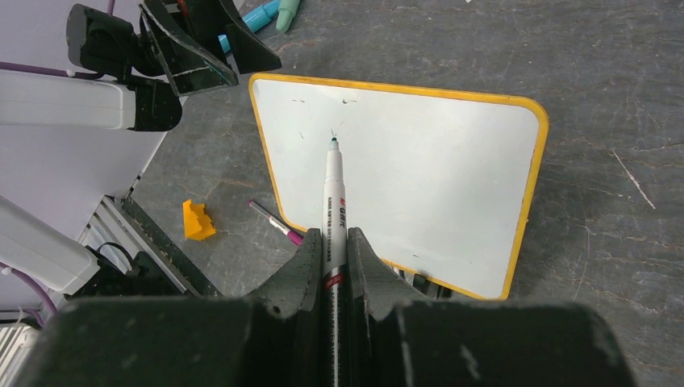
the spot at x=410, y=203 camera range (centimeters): 34.0
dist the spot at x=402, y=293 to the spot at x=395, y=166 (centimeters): 25.5
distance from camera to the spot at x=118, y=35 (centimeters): 40.5
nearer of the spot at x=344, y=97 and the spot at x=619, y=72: spot at x=344, y=97
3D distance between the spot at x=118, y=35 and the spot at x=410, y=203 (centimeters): 39.0
